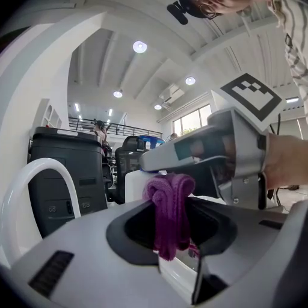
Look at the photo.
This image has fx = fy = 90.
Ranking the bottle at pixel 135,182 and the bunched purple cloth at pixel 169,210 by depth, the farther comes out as the bottle.
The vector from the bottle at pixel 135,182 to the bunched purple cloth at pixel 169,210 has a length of 8 centimeters.
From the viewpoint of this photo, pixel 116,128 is 595 centimeters away.
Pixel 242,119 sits 6 centimeters from the camera.
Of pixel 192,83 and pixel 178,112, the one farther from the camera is pixel 178,112.
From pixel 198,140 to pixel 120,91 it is 637 centimeters.
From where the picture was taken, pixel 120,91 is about 480 centimeters away.
